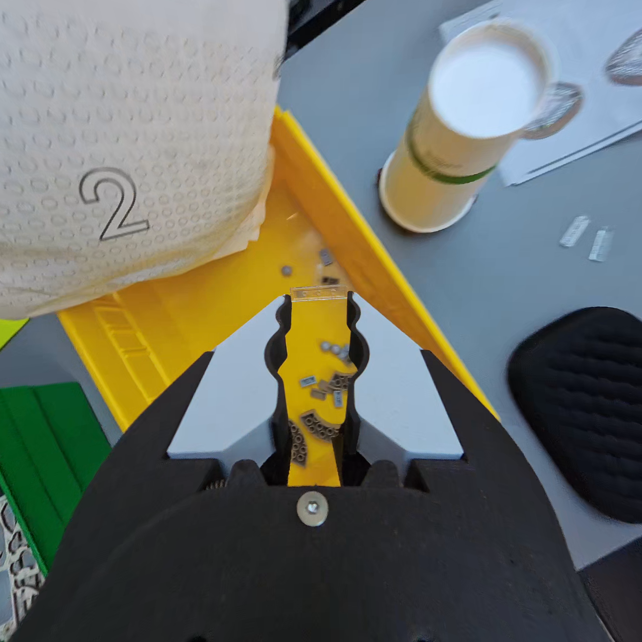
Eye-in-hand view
Query: Farther one, the spot at [435, 289] or the spot at [198, 446]?
Result: spot at [435, 289]
Query: Work out how far the spot at [93, 461] is from the camera's viewpoint. Use meters.
Result: 0.28
Query: Give the depth of the spot at [537, 324] relative to the camera. Use meters.
Result: 0.26
Query: Please determine how far apart the spot at [583, 195] and the spot at [269, 589] are. Use meters.
Result: 0.37
Query: Range to the spot at [302, 336]? Use meters.
Result: 0.28
Query: How much distance separates the camera from the spot at [269, 589]? Use meters.
Result: 0.04
